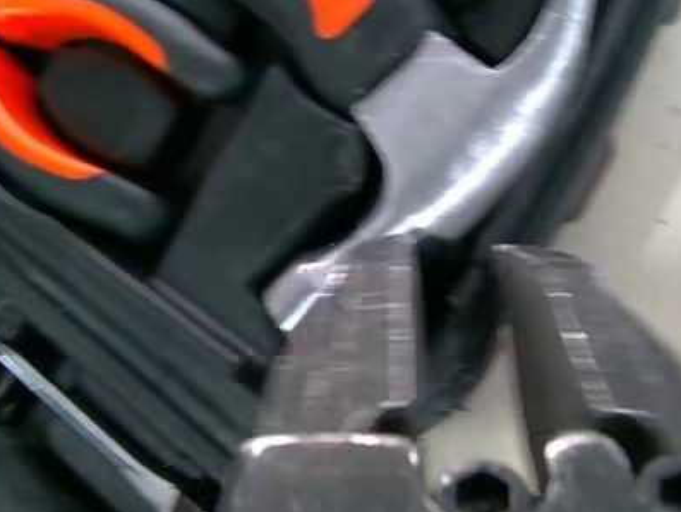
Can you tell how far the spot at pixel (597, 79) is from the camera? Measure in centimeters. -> 11.0 centimeters
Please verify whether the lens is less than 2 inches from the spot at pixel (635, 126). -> no
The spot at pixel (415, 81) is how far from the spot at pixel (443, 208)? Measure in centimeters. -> 2.6 centimeters
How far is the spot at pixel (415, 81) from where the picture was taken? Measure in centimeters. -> 12.5 centimeters
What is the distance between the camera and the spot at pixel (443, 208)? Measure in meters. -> 0.117 meters
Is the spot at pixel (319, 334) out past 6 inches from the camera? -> no
